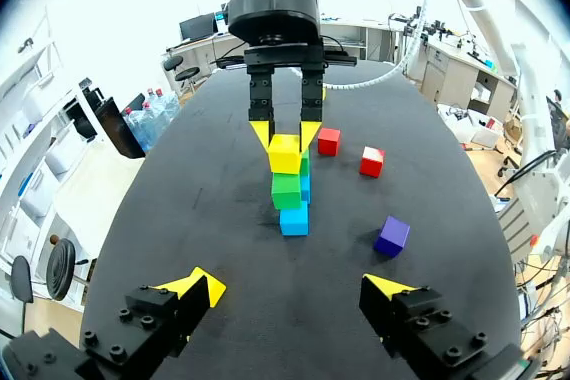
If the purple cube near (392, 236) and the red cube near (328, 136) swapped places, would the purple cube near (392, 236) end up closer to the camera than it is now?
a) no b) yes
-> a)
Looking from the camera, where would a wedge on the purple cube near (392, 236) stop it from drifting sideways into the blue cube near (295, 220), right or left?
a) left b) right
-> a)
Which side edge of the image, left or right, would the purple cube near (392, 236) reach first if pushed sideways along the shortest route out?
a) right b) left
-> a)
